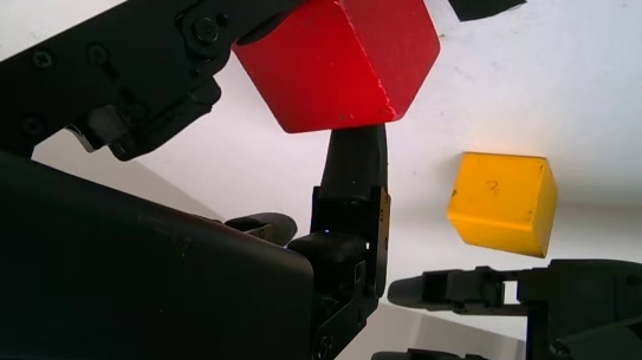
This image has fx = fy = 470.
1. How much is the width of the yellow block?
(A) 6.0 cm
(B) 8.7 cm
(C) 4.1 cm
A
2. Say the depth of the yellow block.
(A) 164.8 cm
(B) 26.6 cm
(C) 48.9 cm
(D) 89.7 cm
B
